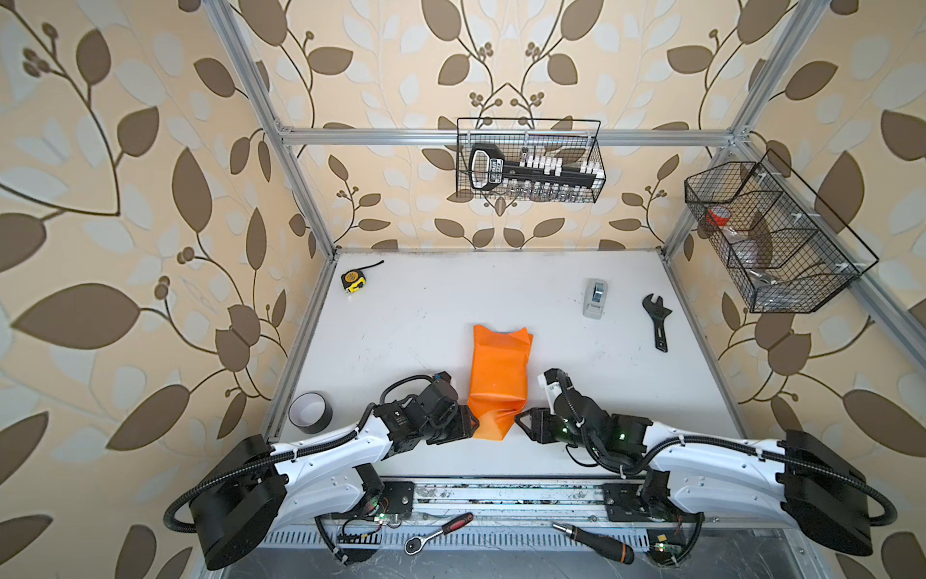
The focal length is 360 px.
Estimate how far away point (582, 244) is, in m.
1.242
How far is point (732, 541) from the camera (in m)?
0.710
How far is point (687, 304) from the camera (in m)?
1.145
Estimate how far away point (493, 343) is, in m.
0.930
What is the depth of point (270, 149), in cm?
93.6
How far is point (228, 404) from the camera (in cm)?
78.9
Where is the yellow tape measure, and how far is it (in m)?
(352, 280), 1.103 m
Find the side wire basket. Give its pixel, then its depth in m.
(761, 221), 0.816 m
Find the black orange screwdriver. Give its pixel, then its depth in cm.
(614, 550), 68.1 cm
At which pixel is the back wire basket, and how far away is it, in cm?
(497, 159), 83.2 cm
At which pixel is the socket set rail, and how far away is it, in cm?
(489, 171), 86.1 cm
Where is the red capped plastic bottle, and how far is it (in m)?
(719, 215), 0.890 m
